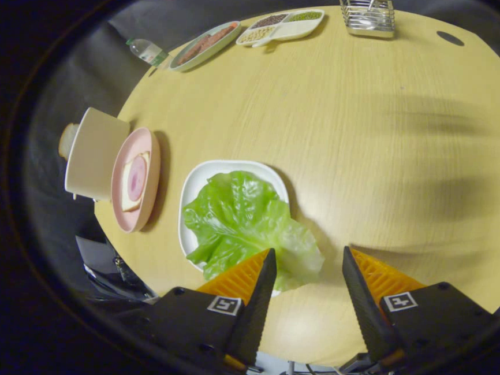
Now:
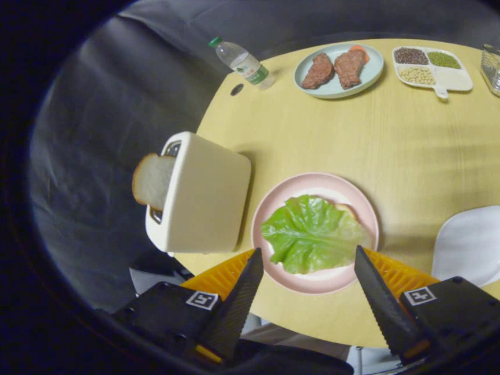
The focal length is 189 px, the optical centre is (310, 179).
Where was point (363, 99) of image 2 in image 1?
[206, 66]
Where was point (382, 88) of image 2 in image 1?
[226, 53]
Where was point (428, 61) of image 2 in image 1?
[281, 20]
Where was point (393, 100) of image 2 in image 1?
[223, 62]
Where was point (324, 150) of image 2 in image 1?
[161, 114]
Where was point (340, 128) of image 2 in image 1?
[177, 94]
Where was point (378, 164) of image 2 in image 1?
[181, 120]
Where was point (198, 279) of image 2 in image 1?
on the gripper
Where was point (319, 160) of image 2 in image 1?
[156, 123]
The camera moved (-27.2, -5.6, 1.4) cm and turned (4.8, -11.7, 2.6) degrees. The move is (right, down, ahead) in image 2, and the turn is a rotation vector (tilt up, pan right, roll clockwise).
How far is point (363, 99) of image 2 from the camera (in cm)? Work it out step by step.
In image 1: (206, 66)
Lens distortion: too large to triangulate
Depth ≈ 32.9 cm
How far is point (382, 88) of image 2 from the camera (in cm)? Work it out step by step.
In image 1: (226, 53)
Lens distortion: too large to triangulate
Depth ≈ 31.9 cm
